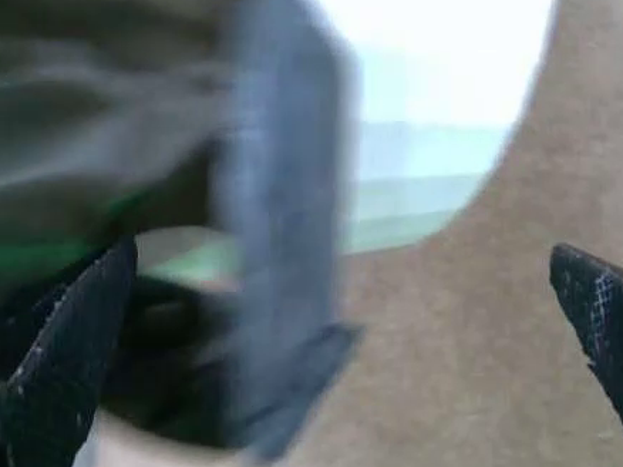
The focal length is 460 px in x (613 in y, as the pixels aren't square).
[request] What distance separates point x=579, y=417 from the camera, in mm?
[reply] 378 mm
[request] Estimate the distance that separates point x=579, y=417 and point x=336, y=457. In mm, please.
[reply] 230 mm
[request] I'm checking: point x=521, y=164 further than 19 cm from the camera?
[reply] yes
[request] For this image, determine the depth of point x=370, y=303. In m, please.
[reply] 0.51 m
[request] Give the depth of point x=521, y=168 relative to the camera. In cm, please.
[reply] 46 cm
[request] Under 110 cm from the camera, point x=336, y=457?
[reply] yes
